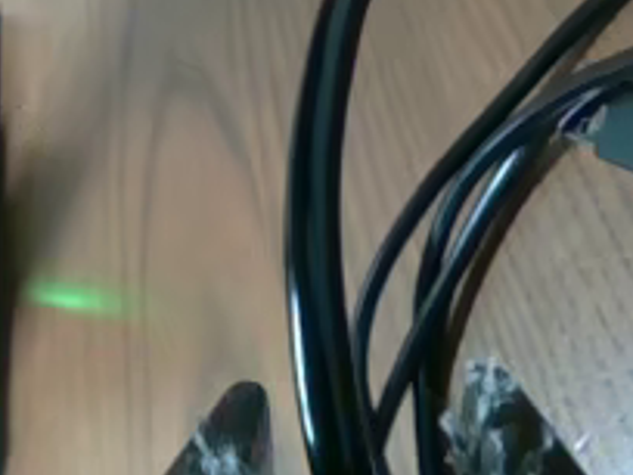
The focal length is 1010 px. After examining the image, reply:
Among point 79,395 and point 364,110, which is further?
point 79,395

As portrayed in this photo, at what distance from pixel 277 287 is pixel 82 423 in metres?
0.126

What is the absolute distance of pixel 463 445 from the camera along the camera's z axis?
0.084 m

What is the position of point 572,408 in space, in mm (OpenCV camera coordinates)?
(44, 29, 176)

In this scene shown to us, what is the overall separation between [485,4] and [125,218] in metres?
0.184

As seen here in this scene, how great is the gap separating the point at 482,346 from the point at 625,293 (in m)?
0.035

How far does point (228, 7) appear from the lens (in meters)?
0.328

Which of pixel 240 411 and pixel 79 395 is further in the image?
pixel 79 395

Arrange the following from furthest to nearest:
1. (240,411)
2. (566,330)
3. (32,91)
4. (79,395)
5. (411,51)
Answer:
(32,91) > (79,395) > (411,51) > (566,330) > (240,411)

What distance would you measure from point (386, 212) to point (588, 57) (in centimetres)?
6.3

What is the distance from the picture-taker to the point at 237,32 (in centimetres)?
31.7

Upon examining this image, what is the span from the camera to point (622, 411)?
168 mm

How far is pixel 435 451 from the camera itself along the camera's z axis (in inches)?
7.91

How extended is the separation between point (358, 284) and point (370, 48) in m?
0.059

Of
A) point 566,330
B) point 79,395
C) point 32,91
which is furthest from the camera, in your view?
point 32,91

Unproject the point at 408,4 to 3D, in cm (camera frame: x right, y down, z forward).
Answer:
(2.2, -5.7, 24.0)

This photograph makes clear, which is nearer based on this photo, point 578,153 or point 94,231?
point 578,153

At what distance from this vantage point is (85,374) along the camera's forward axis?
1.194ft

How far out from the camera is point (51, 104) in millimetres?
467

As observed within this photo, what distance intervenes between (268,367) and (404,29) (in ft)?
0.303

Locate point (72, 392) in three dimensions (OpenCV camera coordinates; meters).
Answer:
(-0.086, 0.054, 0.369)

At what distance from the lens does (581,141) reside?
0.596 feet

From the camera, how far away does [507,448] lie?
0.259ft
